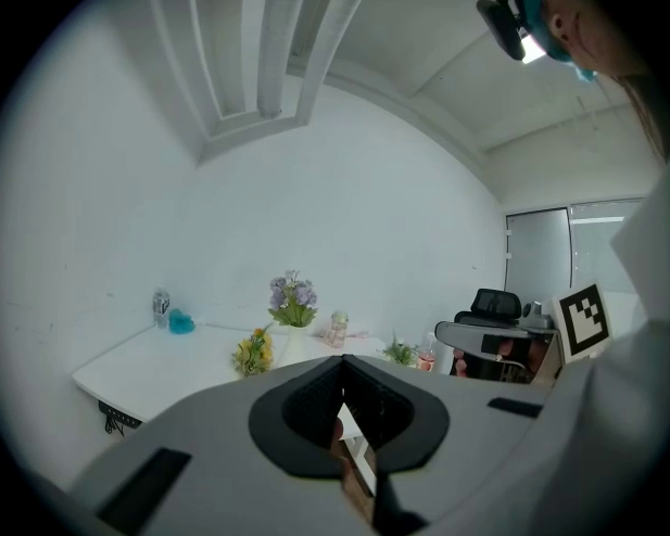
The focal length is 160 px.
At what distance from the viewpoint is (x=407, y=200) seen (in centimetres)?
106.0

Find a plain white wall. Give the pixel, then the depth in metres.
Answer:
(378, 230), 0.980 metres

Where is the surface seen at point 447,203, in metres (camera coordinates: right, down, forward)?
(0.981, -0.571, 1.213)

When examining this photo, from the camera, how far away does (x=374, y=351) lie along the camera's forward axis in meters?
0.775

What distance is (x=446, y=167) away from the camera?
4.047 ft

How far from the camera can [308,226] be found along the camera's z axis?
85.0cm

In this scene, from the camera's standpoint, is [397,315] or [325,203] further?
[397,315]

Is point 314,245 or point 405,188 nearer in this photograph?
point 314,245

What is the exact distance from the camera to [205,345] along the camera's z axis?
51.6 centimetres

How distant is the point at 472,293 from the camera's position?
134.7 centimetres

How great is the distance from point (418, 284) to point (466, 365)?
3.393ft

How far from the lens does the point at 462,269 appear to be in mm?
1272

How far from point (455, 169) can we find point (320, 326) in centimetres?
188.4

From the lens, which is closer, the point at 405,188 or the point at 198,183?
the point at 198,183

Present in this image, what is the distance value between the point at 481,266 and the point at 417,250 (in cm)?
103.8

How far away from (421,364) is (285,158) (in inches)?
46.07

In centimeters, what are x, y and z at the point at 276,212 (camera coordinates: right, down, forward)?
(-30.1, -28.8, 79.7)

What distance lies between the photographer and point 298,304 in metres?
0.411
